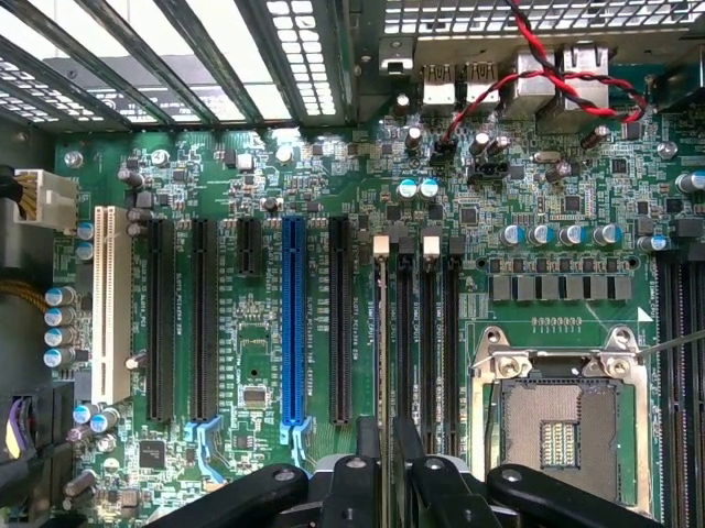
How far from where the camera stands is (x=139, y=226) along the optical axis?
19.4cm

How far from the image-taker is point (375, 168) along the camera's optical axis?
198mm

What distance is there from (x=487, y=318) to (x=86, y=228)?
0.187 m

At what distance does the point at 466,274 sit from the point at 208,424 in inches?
5.15

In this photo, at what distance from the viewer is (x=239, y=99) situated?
0.563 feet

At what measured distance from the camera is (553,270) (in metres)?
0.192

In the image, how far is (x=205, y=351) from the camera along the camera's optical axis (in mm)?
195

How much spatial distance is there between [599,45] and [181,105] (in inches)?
6.72

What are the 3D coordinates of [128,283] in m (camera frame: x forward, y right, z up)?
(0.196, -0.102, -0.006)

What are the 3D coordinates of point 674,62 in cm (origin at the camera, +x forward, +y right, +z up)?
(17.7, 13.3, 8.6)

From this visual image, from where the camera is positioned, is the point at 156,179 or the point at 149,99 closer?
the point at 149,99

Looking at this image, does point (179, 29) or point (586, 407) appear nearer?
point (179, 29)

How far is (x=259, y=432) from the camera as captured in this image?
0.196m

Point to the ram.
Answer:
(384,352)

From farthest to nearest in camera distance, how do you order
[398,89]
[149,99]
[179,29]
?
[398,89] > [149,99] > [179,29]

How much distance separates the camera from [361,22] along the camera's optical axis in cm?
15.1

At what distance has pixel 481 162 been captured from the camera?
192mm

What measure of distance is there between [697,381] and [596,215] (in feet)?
0.272
